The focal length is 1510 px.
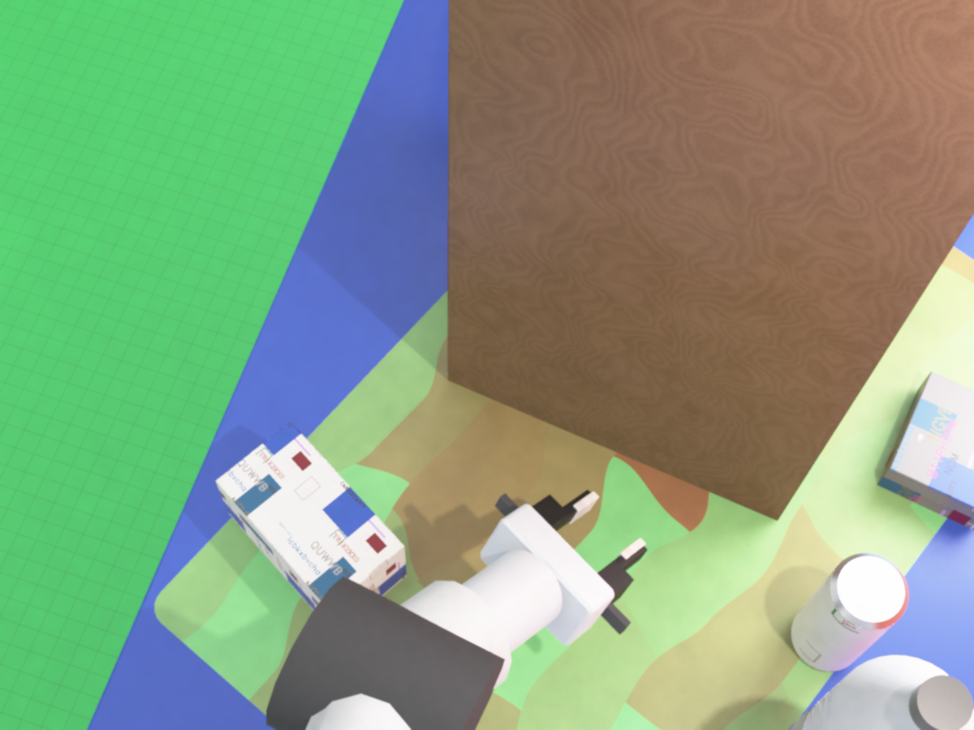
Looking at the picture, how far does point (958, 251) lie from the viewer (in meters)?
1.271

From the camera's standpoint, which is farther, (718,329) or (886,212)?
(718,329)

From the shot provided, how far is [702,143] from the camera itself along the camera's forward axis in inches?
30.78

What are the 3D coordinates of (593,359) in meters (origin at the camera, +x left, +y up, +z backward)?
(-0.075, 0.004, -1.062)

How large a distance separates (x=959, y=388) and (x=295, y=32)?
141.5 cm

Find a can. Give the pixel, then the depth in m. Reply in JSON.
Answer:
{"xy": [850, 611], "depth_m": 1.004}

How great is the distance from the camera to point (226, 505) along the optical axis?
3.742 feet

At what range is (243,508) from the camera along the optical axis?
1.084 metres

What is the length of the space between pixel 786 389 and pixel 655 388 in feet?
0.370

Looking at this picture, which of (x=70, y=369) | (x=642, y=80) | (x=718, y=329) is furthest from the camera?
(x=70, y=369)

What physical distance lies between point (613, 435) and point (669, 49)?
48.2 centimetres

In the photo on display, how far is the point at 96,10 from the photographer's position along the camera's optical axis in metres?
2.320

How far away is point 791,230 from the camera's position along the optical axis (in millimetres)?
816

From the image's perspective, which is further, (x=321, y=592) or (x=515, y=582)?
(x=321, y=592)

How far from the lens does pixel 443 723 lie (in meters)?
0.839

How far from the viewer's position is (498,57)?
79.3cm

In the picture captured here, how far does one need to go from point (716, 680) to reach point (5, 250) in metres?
1.395

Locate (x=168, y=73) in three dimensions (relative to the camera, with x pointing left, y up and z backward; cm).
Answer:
(48.0, 44.0, -227.7)
